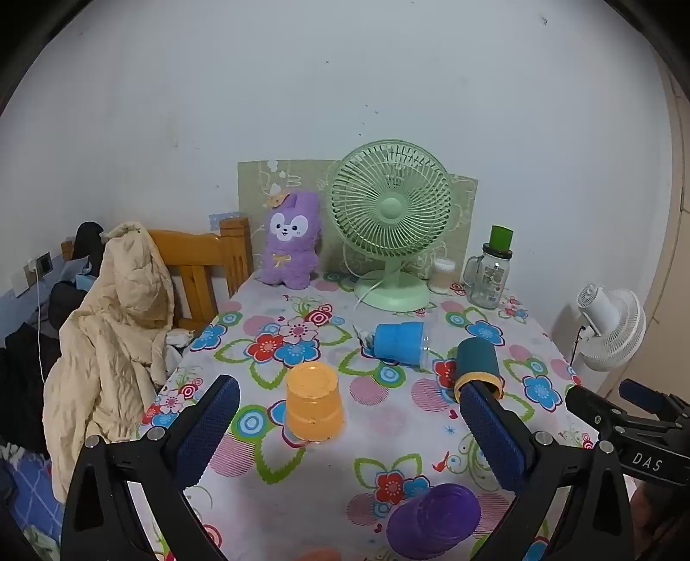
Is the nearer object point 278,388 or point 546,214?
point 278,388

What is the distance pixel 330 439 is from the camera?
283 millimetres

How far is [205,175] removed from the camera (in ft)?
1.898

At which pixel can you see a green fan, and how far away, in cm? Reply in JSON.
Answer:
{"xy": [390, 220], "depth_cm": 41.9}

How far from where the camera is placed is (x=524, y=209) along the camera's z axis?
587mm

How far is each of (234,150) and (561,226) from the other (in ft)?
3.130

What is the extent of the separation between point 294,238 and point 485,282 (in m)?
0.443

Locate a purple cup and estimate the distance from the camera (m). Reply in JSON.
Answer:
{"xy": [434, 520], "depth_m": 0.135}

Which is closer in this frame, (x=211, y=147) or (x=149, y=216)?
(x=211, y=147)

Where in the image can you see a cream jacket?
(112,328)

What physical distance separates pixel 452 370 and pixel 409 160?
1.135 ft

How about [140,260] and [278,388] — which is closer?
[278,388]

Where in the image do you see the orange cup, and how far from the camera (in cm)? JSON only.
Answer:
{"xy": [314, 401], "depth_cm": 24.6}

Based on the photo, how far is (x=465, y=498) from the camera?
0.148m

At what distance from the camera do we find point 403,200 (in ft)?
1.308

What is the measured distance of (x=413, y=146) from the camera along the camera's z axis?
0.365m

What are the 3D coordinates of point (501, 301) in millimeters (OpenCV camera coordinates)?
(399, 1, 608)

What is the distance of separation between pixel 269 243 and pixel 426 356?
0.417m

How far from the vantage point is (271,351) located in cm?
41.6

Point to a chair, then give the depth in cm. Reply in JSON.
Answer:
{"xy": [203, 259], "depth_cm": 64.9}

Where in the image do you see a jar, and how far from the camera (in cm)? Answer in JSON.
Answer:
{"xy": [492, 270], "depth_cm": 53.2}

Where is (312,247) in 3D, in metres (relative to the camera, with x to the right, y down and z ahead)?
(-0.080, -0.123, 0.597)

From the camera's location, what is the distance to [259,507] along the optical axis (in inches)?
7.77
